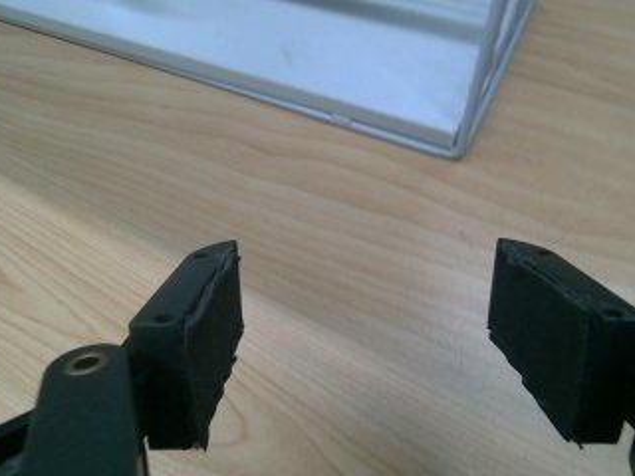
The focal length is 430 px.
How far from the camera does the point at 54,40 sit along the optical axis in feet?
0.91

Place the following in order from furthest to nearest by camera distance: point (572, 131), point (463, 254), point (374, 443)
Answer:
1. point (572, 131)
2. point (463, 254)
3. point (374, 443)

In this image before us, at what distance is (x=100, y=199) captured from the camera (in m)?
0.20

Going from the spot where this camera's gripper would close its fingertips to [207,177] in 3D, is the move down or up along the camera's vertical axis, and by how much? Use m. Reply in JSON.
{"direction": "up", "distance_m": 0.035}

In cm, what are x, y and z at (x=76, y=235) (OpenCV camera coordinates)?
(-10.5, -0.1, 19.1)

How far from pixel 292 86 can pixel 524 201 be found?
121mm

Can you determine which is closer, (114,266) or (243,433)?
(243,433)

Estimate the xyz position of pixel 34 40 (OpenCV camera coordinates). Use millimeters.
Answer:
(-181, -126, 279)

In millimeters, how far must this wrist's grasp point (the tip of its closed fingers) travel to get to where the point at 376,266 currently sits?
62

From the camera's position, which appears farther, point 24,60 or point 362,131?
point 24,60

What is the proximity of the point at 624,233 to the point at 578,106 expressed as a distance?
78 millimetres

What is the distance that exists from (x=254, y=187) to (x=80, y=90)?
132mm

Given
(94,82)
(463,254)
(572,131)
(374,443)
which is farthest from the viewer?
(94,82)

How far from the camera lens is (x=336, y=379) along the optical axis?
0.15 m

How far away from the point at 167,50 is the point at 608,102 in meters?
0.23

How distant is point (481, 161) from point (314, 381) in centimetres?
12.5

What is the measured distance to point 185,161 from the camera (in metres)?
0.21

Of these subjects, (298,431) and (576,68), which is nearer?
(298,431)

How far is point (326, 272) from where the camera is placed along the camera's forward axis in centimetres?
17.3

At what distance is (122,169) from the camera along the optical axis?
0.692 feet

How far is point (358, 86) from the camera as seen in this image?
0.685 ft

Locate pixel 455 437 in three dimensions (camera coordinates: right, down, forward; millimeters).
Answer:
(44, 64, 137)

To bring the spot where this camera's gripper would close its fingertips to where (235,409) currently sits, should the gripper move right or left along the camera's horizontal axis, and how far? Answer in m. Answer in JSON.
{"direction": "left", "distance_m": 0.040}

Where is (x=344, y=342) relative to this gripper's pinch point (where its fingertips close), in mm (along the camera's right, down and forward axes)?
(-2, 31, 45)

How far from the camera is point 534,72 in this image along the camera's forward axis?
0.760ft

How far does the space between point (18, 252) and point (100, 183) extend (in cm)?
4.5

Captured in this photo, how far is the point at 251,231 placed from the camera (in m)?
0.19
